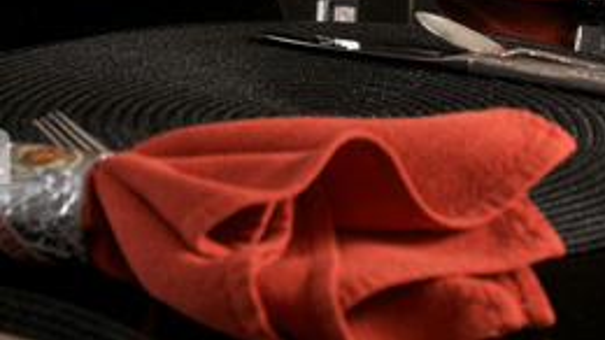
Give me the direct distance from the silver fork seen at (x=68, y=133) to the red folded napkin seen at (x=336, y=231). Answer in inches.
6.5
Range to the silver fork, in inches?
42.2
